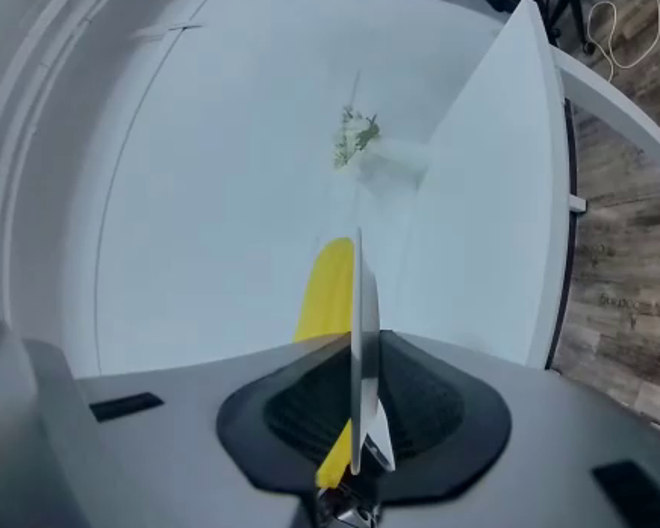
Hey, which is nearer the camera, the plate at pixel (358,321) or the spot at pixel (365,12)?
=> That would be the plate at pixel (358,321).
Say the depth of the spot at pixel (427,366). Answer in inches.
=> Looks like 3in.
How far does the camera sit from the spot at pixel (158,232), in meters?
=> The camera is 0.88m from the spot at pixel (158,232).
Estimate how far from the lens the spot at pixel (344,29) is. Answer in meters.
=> About 0.69m from the camera.
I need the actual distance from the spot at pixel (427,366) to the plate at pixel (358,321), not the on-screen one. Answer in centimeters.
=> Somewhere around 4cm.
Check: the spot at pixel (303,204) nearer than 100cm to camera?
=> Yes
